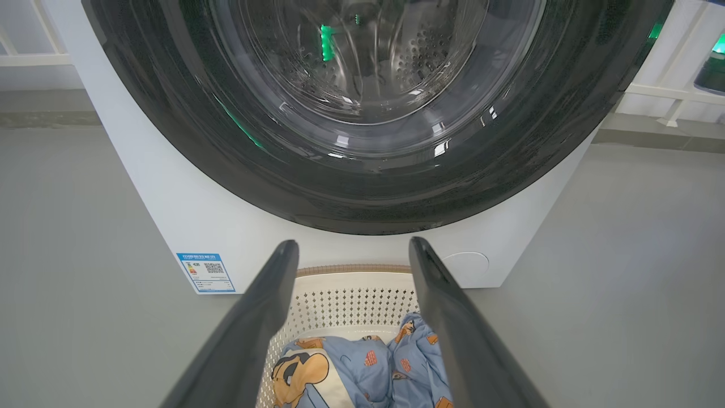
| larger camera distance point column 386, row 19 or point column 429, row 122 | point column 429, row 122 |
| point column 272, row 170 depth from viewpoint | 0.312 metres |
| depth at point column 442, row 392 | 0.326 metres |
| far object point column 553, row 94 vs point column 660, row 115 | point column 660, row 115 |
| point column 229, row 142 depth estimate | 0.291 metres |
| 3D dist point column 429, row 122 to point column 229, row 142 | 0.225 metres |
